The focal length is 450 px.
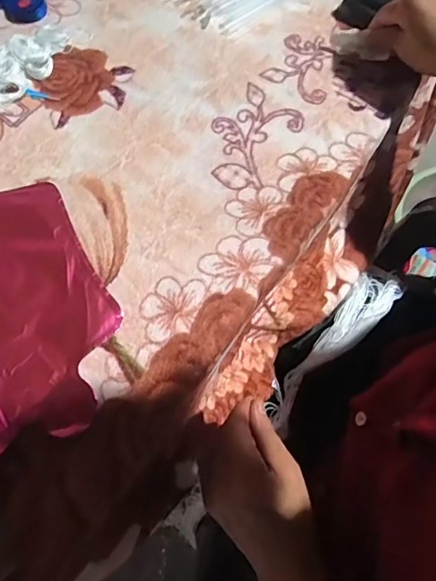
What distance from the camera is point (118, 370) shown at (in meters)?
0.353

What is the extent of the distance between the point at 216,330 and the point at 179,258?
2.81 inches

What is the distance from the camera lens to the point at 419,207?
0.610m

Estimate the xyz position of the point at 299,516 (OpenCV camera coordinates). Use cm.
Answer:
(5.4, 15.5, 34.0)

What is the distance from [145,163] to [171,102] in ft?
0.263

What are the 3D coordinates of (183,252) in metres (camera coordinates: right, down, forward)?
(-0.032, -0.036, 0.390)

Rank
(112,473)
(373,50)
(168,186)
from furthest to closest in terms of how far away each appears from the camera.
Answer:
(373,50), (168,186), (112,473)

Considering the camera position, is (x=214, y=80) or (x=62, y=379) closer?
(x=62, y=379)

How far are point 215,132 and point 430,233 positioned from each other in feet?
1.143

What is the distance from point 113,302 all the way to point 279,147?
0.219 metres

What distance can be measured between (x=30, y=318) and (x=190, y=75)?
0.301 metres

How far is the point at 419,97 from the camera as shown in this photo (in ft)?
1.632

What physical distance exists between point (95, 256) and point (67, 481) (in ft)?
0.570

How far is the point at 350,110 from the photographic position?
0.449 meters

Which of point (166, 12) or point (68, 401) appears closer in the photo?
point (68, 401)

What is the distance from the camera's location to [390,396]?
40.9 cm

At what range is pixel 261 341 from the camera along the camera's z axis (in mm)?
547

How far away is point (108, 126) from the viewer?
0.427 m

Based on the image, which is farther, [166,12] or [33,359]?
[166,12]

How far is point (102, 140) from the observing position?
0.423m

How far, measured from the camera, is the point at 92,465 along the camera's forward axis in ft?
1.076

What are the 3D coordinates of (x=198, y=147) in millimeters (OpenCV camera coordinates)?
(-21, -143, 426)

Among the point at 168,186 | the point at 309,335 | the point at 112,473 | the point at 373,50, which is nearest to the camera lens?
the point at 112,473
